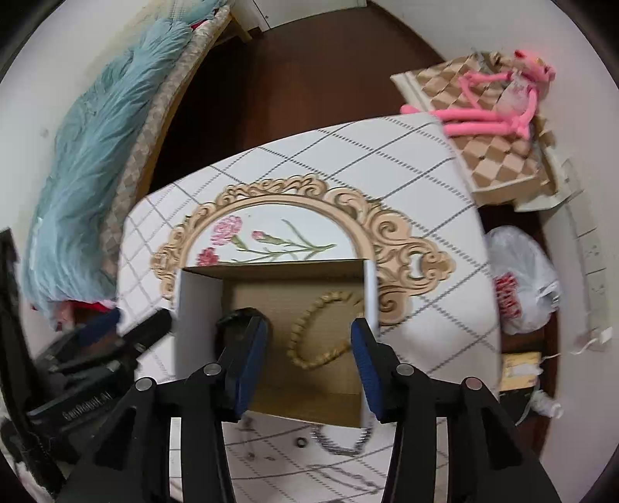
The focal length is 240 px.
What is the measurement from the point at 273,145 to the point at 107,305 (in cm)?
54.1

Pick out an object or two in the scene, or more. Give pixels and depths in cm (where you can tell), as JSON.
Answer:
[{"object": "black watch", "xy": [238, 315], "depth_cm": 22.3}, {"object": "wooden bead bracelet", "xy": [315, 329]}, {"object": "open cardboard box", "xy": [197, 302], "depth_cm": 22.7}, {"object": "chain", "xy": [341, 445]}, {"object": "plastic bag", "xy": [522, 283]}, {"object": "pink plush toy", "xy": [488, 112]}]

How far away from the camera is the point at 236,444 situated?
0.225 m

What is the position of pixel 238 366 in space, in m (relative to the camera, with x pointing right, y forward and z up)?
(-0.027, 0.083, -0.040)

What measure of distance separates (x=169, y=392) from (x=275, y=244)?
8.16 inches

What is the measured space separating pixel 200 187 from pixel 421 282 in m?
0.324

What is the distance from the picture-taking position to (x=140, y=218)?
1.223ft

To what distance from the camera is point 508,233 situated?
0.453 m

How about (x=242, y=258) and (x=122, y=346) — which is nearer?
(x=122, y=346)

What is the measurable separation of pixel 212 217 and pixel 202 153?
3.109ft

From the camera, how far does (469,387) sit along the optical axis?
0.200 ft

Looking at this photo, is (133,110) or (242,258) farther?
(133,110)

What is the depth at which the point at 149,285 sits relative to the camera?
1.060 feet

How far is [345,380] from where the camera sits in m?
0.207

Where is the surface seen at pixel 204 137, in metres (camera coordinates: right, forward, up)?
(-0.541, 1.048, 0.663)

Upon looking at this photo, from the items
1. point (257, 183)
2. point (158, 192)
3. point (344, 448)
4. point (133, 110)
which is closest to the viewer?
point (344, 448)

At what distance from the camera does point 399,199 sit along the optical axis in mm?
228

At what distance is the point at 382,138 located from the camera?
248mm
